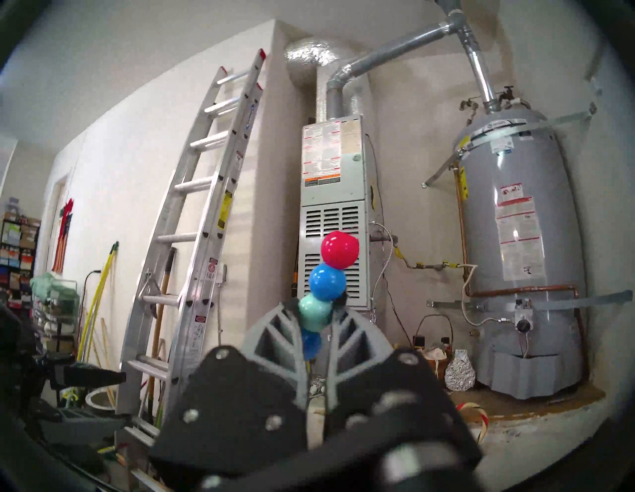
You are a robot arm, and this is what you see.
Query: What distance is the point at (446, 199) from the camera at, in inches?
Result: Looks like 67.3 inches.
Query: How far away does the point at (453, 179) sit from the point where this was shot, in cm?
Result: I'd say 171.5 centimetres.
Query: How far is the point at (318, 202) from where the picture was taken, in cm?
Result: It's about 123.8 centimetres away.
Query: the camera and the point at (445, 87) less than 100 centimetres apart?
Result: Nope
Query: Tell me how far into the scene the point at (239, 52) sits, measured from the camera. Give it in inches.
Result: Depth: 67.8 inches.
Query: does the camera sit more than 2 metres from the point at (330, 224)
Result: Nope
